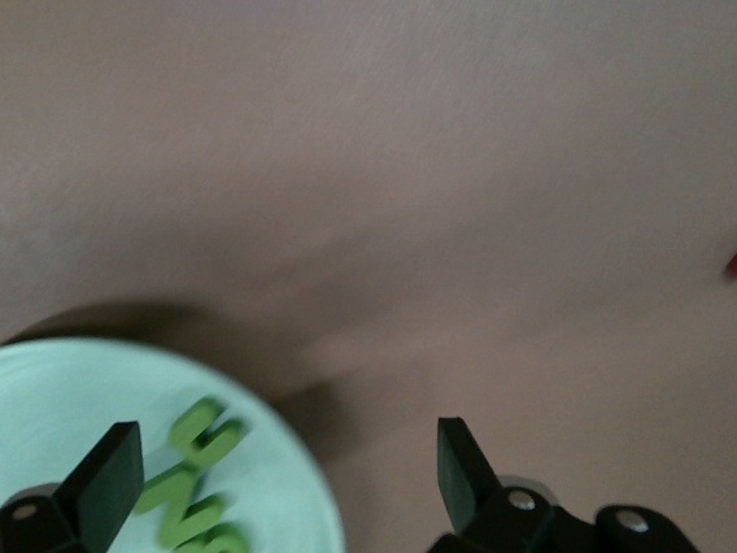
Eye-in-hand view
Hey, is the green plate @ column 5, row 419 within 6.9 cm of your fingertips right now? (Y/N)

N

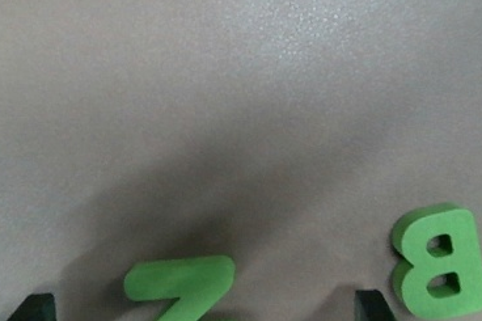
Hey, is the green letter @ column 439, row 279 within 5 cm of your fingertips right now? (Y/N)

N

